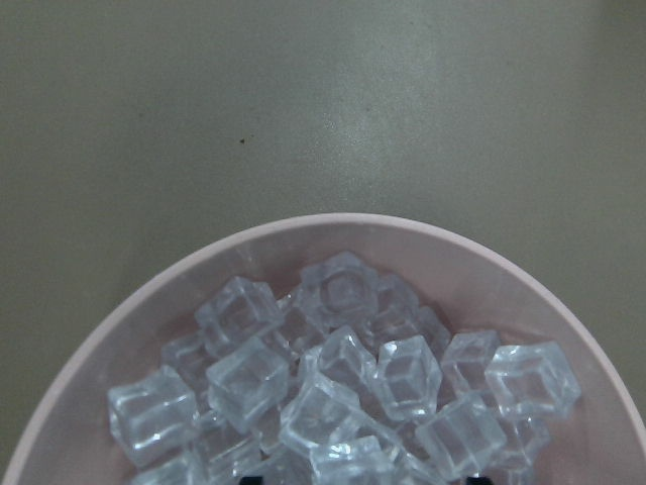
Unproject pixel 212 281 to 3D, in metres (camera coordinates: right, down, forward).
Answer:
(-0.039, 0.014, 0.162)

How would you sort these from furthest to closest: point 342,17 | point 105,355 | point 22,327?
point 342,17
point 22,327
point 105,355

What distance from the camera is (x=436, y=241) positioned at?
160mm

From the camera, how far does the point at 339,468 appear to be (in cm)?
16.0

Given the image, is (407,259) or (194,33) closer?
(407,259)

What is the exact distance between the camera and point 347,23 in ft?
0.924

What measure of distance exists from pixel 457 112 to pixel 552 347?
0.531 ft

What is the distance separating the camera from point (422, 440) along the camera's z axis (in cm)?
17.5

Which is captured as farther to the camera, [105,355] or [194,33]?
[194,33]

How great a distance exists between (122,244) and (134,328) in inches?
4.05

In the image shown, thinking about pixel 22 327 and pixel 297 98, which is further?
pixel 297 98

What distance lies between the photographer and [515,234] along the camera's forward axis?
272mm

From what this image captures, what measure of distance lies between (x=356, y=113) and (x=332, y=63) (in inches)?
1.34

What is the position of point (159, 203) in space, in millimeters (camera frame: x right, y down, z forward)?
(-85, -19, 243)

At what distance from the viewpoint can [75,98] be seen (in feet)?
0.808

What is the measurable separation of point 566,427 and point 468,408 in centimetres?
3.8

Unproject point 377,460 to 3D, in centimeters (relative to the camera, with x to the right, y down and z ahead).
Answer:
(1.8, 7.6, 16.1)

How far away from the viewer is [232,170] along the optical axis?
25.2cm

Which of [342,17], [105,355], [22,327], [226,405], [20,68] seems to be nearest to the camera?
[105,355]

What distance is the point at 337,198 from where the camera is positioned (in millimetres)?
259

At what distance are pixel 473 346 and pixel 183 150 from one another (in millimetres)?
175

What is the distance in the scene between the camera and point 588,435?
0.560 ft

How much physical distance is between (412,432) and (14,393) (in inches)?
7.11
